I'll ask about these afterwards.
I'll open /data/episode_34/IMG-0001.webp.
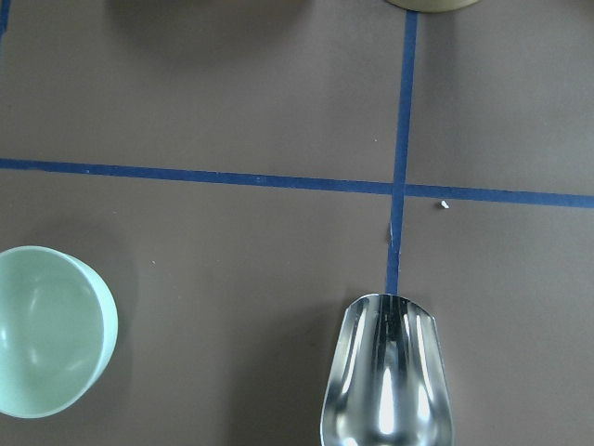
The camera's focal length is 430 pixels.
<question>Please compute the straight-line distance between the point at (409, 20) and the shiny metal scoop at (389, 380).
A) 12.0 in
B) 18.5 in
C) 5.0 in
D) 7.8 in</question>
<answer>A)</answer>
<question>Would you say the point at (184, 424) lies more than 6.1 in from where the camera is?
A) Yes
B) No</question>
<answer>A)</answer>
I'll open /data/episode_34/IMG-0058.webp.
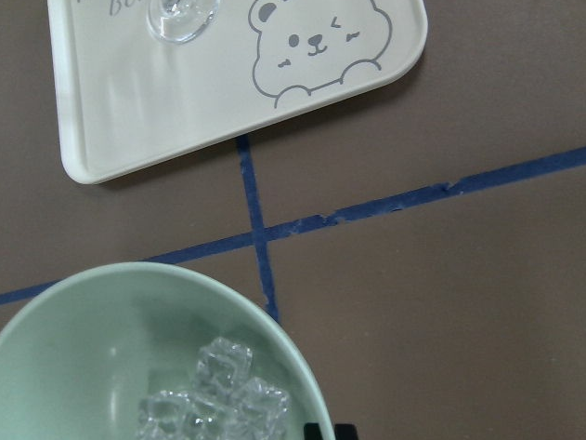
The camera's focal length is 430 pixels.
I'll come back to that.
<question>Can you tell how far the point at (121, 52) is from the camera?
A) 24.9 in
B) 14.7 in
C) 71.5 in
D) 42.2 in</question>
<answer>B)</answer>
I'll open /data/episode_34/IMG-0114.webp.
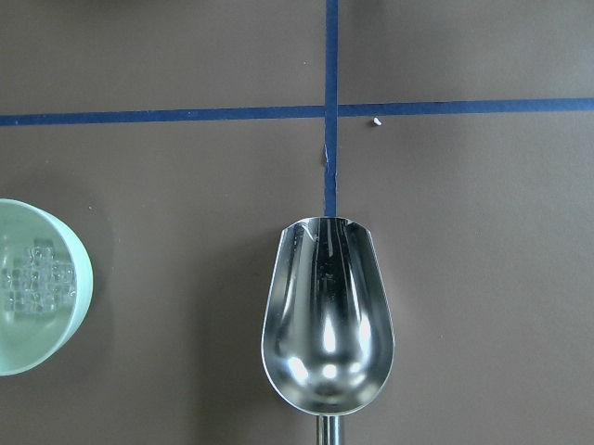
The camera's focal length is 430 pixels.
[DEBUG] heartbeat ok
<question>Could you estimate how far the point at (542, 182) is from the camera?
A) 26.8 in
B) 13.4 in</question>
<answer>B)</answer>
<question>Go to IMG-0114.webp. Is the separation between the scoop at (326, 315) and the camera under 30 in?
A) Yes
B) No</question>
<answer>A)</answer>
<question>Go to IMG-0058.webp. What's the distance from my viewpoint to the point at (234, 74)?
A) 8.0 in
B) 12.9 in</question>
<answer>B)</answer>
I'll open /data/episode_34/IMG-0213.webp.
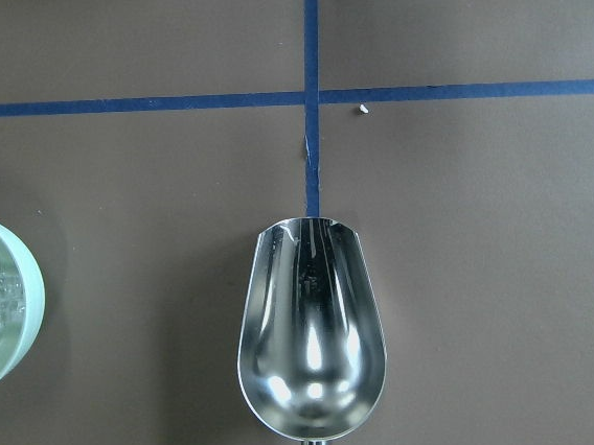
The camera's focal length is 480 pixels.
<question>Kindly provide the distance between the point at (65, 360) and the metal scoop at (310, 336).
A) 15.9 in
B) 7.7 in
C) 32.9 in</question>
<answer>B)</answer>
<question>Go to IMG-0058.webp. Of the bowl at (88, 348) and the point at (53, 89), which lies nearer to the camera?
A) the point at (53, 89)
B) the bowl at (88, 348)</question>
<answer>B)</answer>
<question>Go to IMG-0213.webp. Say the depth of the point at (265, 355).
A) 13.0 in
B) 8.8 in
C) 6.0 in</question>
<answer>A)</answer>
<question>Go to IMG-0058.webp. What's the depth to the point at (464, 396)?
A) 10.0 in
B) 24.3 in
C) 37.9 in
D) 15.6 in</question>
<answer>A)</answer>
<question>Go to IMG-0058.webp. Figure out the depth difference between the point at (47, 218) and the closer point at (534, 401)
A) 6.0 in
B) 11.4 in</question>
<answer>A)</answer>
